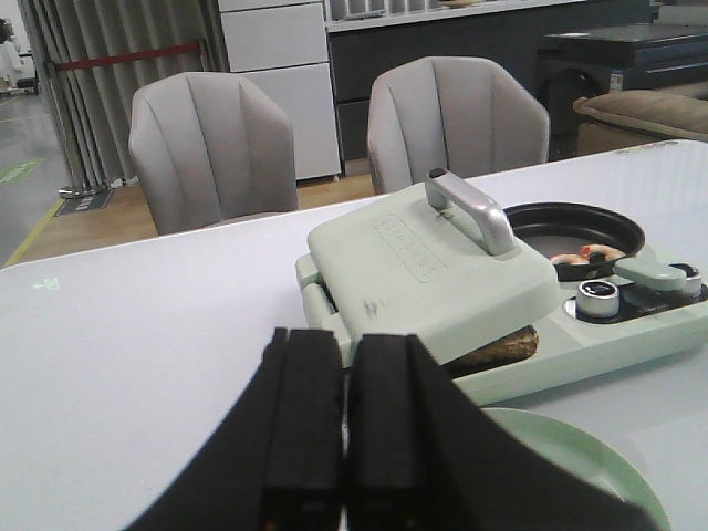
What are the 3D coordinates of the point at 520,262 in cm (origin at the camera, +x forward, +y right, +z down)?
(42.5, 12.9, 1.7)

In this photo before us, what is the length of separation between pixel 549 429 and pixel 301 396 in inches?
14.83

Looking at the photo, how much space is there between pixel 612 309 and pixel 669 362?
91mm

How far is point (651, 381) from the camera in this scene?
47.4 cm

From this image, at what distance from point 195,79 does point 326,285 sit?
139.8 cm

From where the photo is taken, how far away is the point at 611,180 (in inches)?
36.47

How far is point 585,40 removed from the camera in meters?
2.12

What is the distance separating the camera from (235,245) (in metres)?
0.84

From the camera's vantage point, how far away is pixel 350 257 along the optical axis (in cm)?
51.7

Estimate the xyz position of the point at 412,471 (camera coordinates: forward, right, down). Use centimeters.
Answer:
(7.9, 0.8, 3.4)

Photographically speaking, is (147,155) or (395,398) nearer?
(395,398)

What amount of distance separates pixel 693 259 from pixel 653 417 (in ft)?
1.00

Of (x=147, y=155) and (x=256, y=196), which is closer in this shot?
(x=147, y=155)

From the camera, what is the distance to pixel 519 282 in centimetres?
40.7

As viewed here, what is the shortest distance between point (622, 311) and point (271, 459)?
45.9 cm

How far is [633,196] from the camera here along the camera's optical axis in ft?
2.81

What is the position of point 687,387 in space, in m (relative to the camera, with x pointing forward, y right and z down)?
(0.463, 0.281, 0.124)

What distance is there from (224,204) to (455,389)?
1.75 metres

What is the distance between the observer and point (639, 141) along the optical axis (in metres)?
1.68

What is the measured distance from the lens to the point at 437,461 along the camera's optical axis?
7.5 cm

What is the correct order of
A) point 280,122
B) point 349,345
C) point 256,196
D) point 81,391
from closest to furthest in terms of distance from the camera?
point 349,345
point 81,391
point 280,122
point 256,196

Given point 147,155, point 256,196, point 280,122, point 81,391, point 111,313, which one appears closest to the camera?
point 81,391

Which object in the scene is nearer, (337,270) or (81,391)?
(337,270)
